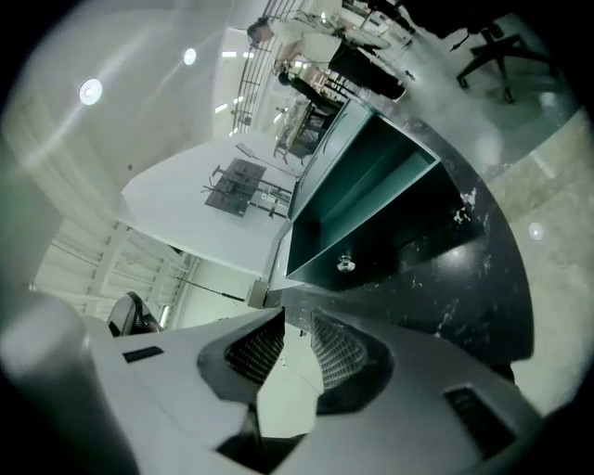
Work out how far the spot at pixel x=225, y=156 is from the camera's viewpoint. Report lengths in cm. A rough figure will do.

251 centimetres.

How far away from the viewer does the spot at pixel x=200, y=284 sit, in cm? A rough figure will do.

340 centimetres.

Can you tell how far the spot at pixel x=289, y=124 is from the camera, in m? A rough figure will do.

2.05 metres.

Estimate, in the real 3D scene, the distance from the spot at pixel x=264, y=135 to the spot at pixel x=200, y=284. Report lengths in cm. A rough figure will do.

459 centimetres.

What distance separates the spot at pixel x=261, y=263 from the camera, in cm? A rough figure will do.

127 centimetres.

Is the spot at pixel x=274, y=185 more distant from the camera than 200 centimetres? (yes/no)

Yes.

